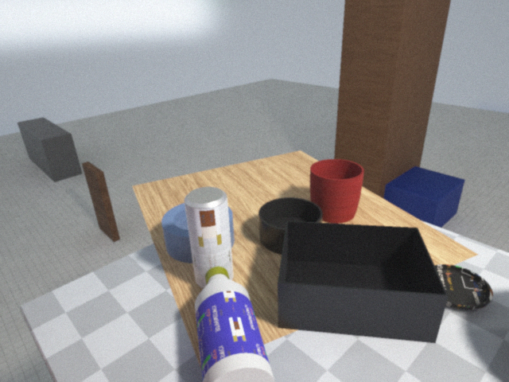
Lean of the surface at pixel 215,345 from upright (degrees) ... 60
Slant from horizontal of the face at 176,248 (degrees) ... 90
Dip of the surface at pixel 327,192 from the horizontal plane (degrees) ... 89
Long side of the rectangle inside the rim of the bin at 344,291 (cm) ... 17.1
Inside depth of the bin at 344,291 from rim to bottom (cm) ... 6.7
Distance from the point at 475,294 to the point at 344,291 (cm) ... 19.8
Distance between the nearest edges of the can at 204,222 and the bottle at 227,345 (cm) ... 0.6
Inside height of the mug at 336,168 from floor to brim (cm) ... 8.3
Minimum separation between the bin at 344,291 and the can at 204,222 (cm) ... 7.0
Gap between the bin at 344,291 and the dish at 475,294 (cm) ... 0.7
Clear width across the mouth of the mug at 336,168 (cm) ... 8.4
